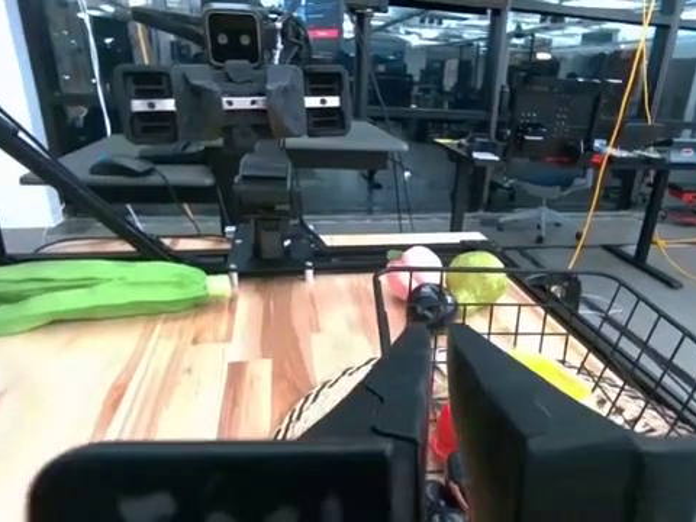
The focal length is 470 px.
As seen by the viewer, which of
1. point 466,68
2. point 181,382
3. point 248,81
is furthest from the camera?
point 466,68

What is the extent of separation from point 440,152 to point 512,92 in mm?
1479

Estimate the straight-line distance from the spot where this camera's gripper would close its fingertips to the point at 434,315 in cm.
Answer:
42.0

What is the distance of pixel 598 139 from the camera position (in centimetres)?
229.6

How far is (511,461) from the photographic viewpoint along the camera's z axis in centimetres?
6.2

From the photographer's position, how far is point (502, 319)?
1.882 ft

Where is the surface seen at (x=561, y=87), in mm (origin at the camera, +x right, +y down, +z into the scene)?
(995, -807, 2091)

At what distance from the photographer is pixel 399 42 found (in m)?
3.431

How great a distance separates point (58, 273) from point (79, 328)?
0.227 feet

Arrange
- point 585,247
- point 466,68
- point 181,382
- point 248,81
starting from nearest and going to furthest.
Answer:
point 248,81 → point 181,382 → point 585,247 → point 466,68

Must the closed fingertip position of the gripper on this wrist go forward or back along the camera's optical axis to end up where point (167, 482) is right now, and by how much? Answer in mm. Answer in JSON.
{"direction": "back", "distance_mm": 70}

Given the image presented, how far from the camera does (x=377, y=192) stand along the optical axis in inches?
141.68

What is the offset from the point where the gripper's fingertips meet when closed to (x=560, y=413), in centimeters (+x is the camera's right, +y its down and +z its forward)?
(0.6, 0.2, -4.6)

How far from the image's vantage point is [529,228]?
349.1cm

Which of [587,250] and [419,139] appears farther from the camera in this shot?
[419,139]

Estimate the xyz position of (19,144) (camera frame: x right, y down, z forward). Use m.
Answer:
(-0.393, -0.141, 0.610)

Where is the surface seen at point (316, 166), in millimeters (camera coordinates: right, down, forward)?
(-63, -203, 1020)

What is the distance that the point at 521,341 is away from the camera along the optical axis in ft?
1.730

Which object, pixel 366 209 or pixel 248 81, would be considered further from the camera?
pixel 366 209

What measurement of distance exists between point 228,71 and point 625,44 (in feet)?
13.223

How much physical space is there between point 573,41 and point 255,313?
12.388ft

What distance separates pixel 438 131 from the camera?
139.95 inches

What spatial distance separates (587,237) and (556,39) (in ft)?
4.972

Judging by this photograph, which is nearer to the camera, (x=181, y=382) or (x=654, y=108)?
(x=181, y=382)

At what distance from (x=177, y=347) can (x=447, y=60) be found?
3.480m

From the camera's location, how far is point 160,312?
581mm

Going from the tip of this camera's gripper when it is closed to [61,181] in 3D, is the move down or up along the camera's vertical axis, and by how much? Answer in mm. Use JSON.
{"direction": "up", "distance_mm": 119}
